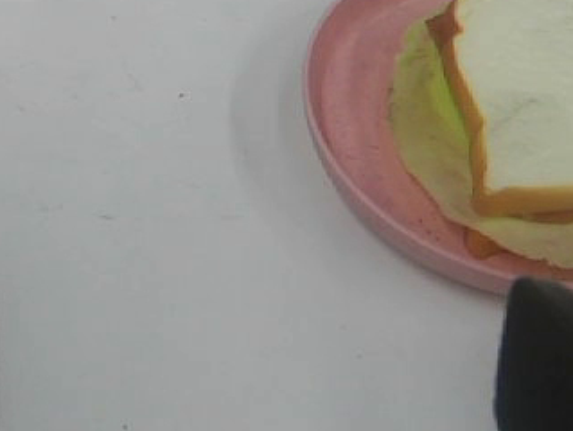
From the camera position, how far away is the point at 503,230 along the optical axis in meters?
0.392

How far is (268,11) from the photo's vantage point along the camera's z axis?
1.618 feet

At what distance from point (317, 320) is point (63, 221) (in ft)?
0.408

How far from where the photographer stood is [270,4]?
19.56 inches

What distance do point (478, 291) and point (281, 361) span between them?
0.305 ft

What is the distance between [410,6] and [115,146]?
17.7cm

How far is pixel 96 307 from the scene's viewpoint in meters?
0.391

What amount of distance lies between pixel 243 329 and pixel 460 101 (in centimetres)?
14.2

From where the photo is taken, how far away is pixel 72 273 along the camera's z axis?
0.400 metres

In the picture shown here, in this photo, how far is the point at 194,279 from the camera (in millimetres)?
401

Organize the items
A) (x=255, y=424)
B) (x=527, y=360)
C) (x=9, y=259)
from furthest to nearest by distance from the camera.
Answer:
(x=9, y=259)
(x=255, y=424)
(x=527, y=360)

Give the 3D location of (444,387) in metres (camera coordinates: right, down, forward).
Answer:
(0.064, 0.069, 0.380)

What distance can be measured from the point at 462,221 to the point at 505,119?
4.8 cm

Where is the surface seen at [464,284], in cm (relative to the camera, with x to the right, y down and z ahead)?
(7.8, 3.0, 40.5)

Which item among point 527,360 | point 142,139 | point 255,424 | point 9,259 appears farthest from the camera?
point 142,139

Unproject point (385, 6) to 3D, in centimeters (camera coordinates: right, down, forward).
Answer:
(5.3, -11.3, 47.7)

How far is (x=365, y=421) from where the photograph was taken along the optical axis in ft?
1.217

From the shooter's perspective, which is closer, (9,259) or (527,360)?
(527,360)

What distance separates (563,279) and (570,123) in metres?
0.067

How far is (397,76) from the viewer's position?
448 mm

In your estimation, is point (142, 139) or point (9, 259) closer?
point (9, 259)

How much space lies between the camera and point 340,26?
46.1cm
